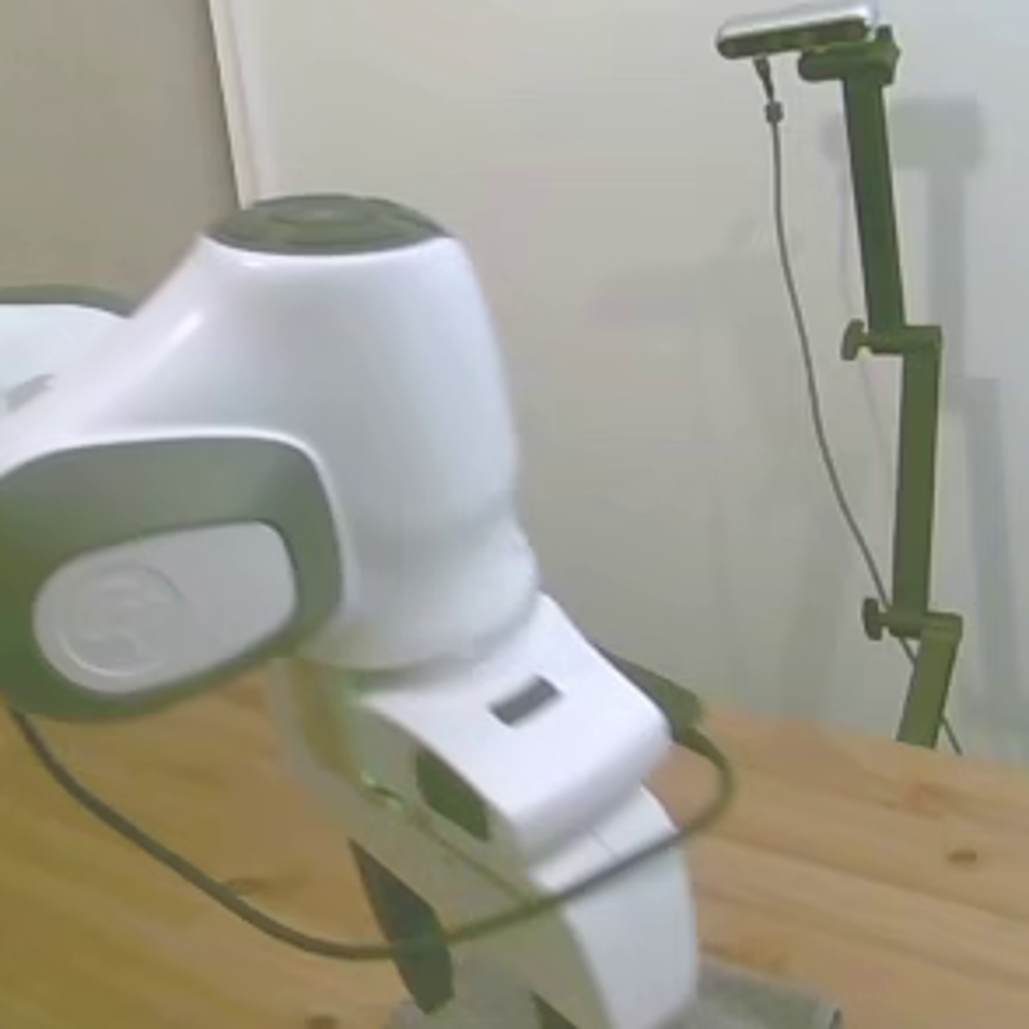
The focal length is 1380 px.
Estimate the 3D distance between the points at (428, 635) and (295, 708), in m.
0.14
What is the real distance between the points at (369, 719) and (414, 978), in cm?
19.4
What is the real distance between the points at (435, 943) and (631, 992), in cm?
16.7
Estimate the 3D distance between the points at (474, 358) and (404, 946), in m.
0.28
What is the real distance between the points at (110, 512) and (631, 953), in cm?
20.3
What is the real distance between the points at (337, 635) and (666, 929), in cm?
13.2
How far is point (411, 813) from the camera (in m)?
0.48
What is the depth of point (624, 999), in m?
0.41
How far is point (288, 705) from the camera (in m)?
0.53
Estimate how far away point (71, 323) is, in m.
0.46
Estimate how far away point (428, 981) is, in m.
0.57
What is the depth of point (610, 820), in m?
0.41
